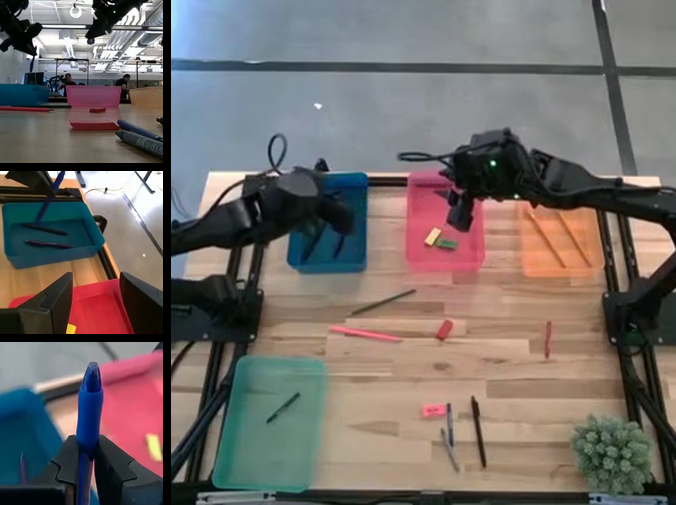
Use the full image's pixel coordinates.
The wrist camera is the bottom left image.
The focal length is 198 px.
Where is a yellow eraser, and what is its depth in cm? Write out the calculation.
Pixel: (154, 446)
Endpoints: (151, 434), (157, 461)
Size in the image = sqrt((157 - 151)^2 + (461 - 434)^2) = 28 px
Actual size ≈ 5.0 cm
Depth = focal length * actual size / size in the image = 198 * 5.0 / 28 = 35.4 cm
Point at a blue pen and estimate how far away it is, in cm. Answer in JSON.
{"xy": [89, 397], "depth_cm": 8.3}
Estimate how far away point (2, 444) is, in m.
0.298
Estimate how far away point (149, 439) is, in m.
0.349
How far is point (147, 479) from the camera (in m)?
0.062
